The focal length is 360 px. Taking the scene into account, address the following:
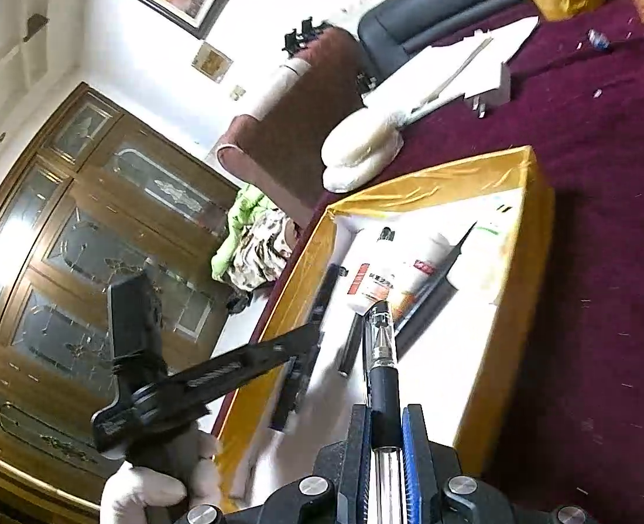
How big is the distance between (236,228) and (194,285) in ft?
3.266

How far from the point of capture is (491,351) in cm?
14.0

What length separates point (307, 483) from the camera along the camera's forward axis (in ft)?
0.232

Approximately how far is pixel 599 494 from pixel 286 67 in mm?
1731

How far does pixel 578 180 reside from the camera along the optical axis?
0.634 ft

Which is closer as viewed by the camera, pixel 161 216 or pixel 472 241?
pixel 472 241

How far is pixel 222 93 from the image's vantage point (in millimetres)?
2489

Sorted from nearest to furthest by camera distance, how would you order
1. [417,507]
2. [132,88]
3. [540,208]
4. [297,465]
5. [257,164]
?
[417,507]
[540,208]
[297,465]
[257,164]
[132,88]

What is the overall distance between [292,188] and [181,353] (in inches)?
82.69

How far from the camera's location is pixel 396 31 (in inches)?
52.75

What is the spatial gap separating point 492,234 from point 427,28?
1489mm

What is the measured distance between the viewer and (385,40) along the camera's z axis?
1.397m

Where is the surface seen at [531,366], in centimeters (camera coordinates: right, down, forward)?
(10.6, 5.1, 15.5)

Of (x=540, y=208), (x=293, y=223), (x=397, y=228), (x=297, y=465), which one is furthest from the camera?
(x=293, y=223)

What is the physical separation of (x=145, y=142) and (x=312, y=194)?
2335 mm

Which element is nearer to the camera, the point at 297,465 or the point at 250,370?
the point at 250,370

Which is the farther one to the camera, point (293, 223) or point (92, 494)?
point (92, 494)

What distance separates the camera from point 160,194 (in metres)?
2.964

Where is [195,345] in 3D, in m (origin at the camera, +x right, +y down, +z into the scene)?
(-1.127, 0.682, 2.960)

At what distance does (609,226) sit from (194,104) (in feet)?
10.189

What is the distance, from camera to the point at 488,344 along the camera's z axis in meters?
0.139

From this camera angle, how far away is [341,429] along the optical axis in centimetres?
23.2

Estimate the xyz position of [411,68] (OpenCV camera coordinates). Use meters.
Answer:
(0.140, -0.347, 0.555)
